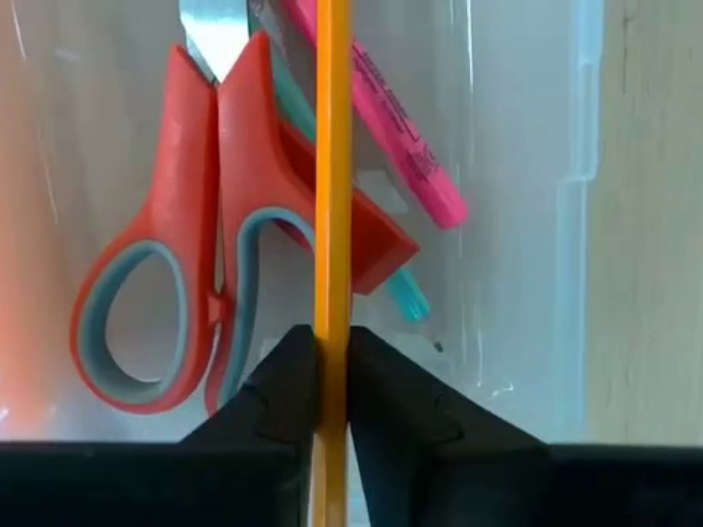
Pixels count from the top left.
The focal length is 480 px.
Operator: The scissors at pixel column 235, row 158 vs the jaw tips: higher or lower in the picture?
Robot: higher
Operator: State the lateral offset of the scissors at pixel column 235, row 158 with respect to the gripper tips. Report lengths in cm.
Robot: 2.3 centimetres left
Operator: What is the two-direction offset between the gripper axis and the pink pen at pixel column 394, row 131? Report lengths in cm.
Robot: 1.4 centimetres right; 4.7 centimetres up
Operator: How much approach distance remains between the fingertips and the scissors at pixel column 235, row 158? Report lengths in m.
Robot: 0.005 metres
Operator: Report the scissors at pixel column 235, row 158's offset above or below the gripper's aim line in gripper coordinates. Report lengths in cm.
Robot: 4.3 centimetres up
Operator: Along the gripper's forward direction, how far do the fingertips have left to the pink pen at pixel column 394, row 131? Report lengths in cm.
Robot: 2.4 centimetres
